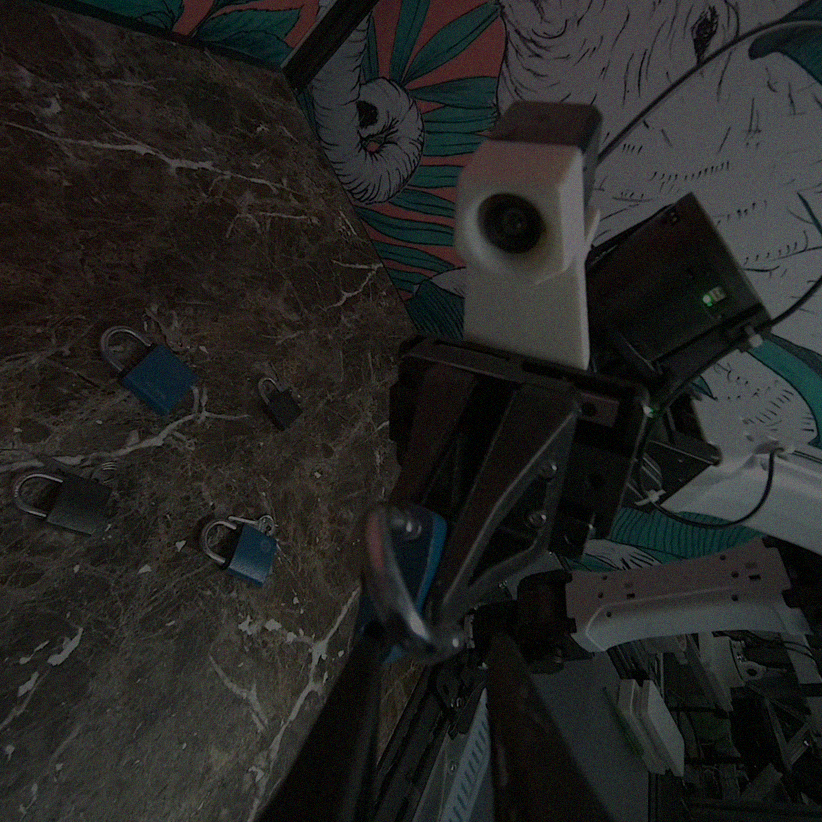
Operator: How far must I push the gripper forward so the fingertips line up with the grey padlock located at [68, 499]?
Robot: 17.9 centimetres
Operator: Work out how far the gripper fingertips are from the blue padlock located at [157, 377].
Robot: 34.9 centimetres
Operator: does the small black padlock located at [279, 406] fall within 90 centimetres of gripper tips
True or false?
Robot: True
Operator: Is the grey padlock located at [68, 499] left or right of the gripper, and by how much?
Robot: Left: 22.8 centimetres
